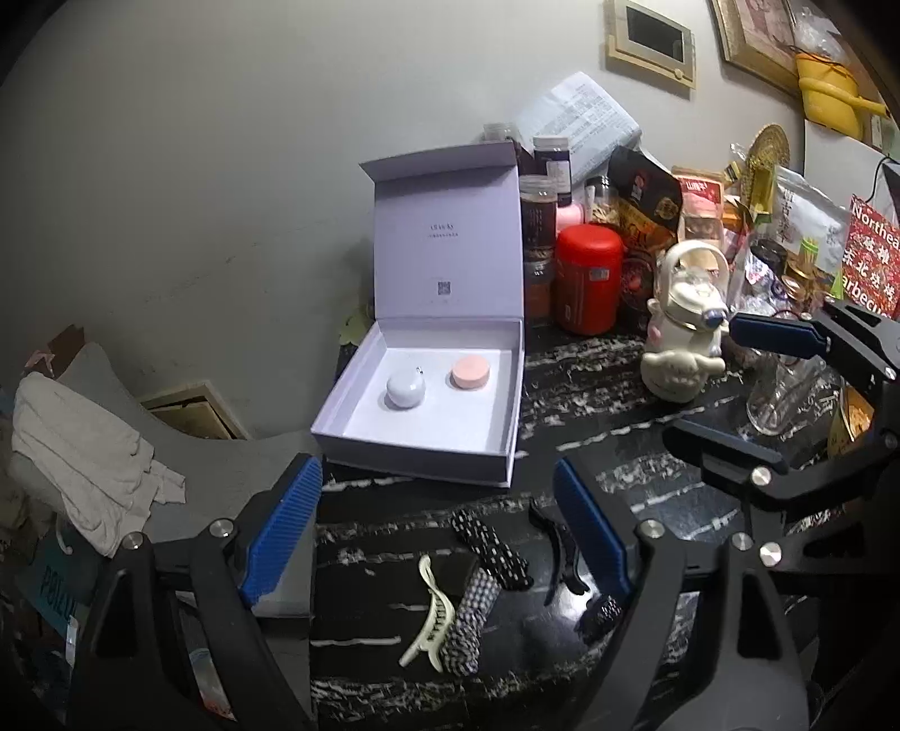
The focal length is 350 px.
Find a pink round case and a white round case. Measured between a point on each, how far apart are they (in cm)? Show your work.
Pink round case: pixel (471, 373), depth ≈ 46.0 cm
White round case: pixel (405, 389), depth ≈ 44.0 cm
Gap in the image plane ≈ 8.8 cm
Depth gap = 46.0 - 44.0 = 2.0 cm
Total distance = √(gap in the image plane² + depth gap²) = √(8.8² + 2.0²) = 9.0 cm
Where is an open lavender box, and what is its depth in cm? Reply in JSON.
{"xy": [428, 456], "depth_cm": 34.5}
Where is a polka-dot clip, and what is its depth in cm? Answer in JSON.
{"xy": [490, 549], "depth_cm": 27.5}
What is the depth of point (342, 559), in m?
0.308
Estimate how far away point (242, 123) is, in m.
0.440
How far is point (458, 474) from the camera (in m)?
0.356
